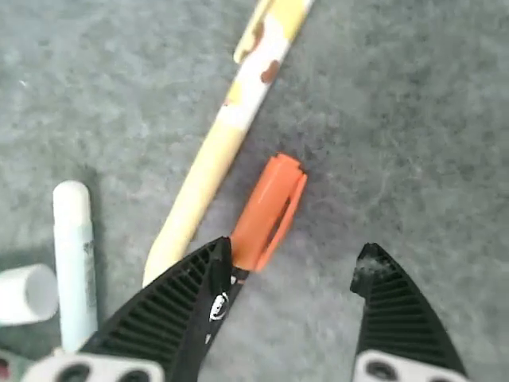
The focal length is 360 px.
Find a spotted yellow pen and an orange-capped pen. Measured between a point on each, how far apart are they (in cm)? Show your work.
Spotted yellow pen: at (227, 127), depth ≈ 12.3 cm
Orange-capped pen: at (270, 208), depth ≈ 12.4 cm
Difference across the image ≈ 3.2 cm
Depth difference = 12.4 − 12.3 = 0.1 cm
Total distance = √(difference across the image² + depth difference²) = √(3.2² + 0.1²) = 3.2 cm
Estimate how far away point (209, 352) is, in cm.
14.1
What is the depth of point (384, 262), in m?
0.109
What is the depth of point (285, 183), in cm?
12.3
